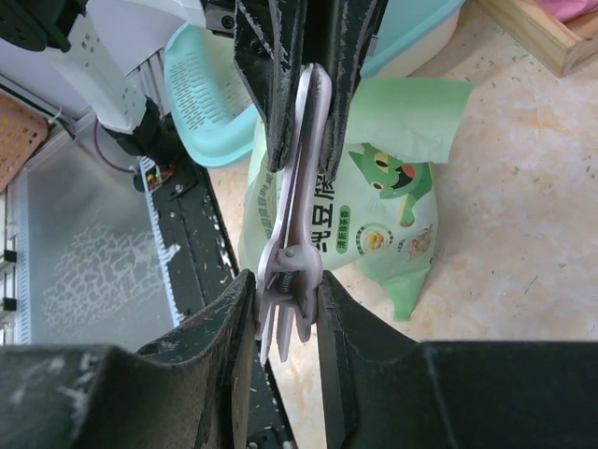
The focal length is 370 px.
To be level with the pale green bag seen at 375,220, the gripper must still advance 0.158 m.
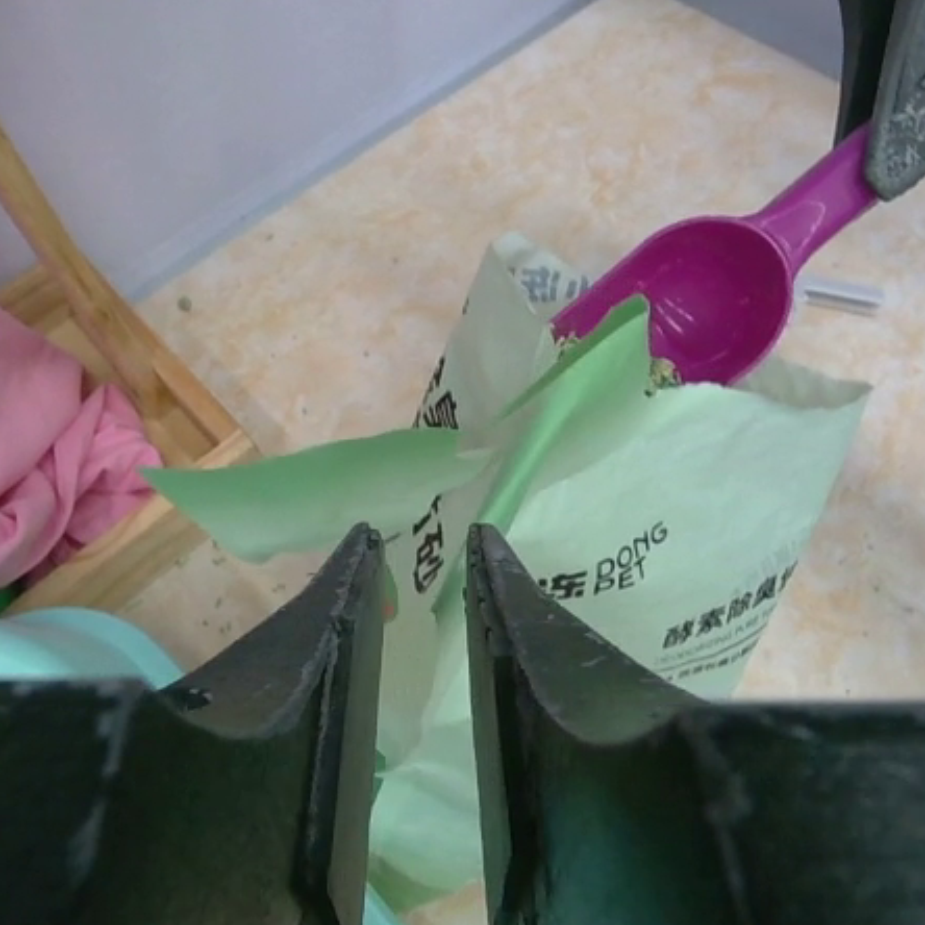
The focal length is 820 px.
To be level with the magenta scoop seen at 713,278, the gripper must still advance 0.148 m.
